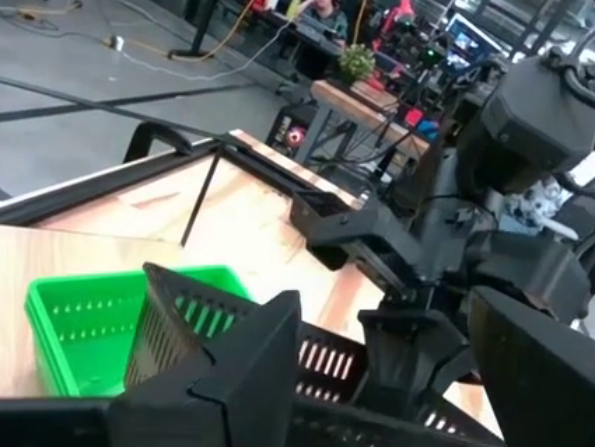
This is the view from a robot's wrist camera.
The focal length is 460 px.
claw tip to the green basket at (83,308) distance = 11.2 inches.
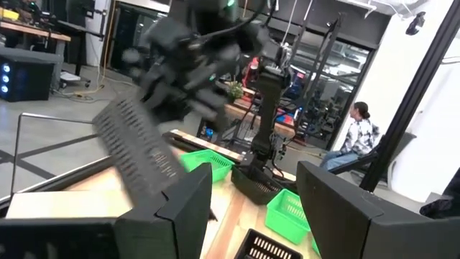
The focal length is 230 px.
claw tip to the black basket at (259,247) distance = 16.6 inches.
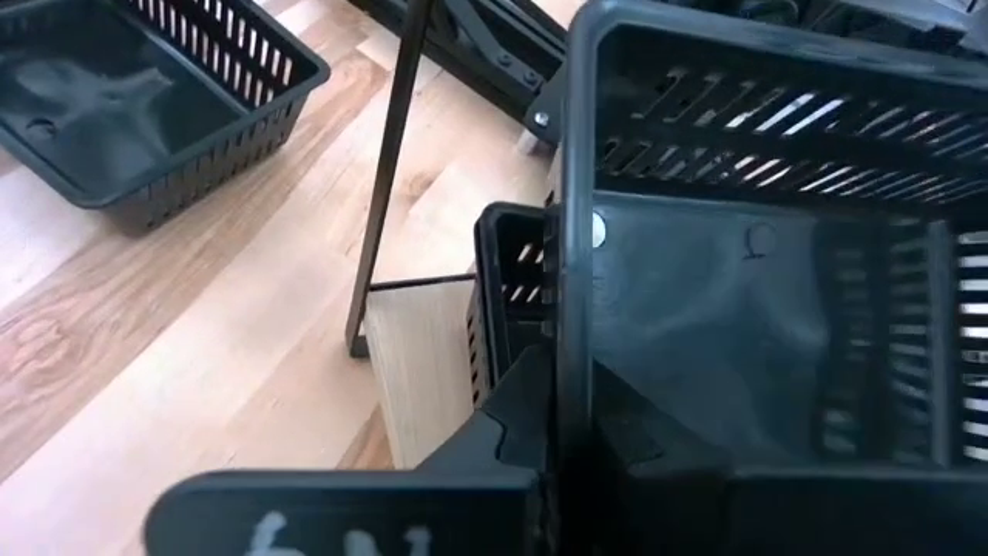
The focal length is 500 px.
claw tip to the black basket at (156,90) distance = 10.2 inches.
